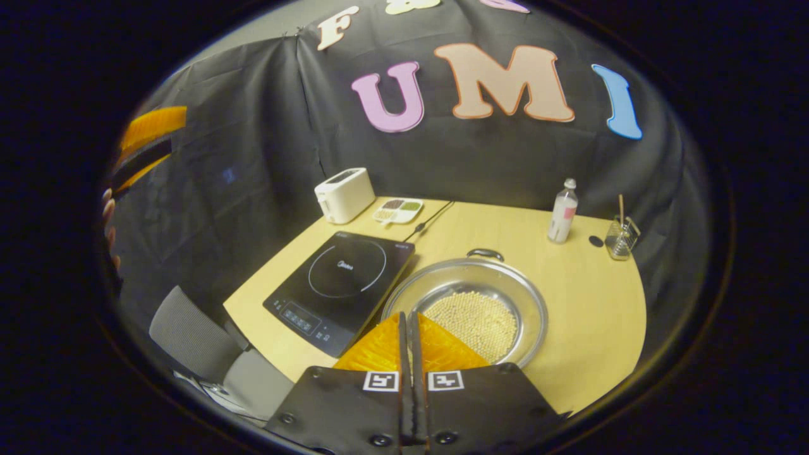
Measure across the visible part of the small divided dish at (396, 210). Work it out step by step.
Physical size ≈ 16.6 cm
Edges: (376, 211), (419, 211)
Size in pixels = 419 − 376 = 43 px
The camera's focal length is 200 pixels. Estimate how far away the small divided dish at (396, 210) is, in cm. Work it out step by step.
Depth = focal length × physical size ÷ size in pixels = 200 × 16.6 ÷ 43 = 77.2 cm
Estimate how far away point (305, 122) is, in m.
0.757
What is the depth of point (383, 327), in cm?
11.4
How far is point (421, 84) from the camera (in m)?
0.502
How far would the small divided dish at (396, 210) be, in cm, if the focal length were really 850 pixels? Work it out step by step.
Depth = focal length × physical size ÷ size in pixels = 850 × 16.6 ÷ 43 = 328.1 cm
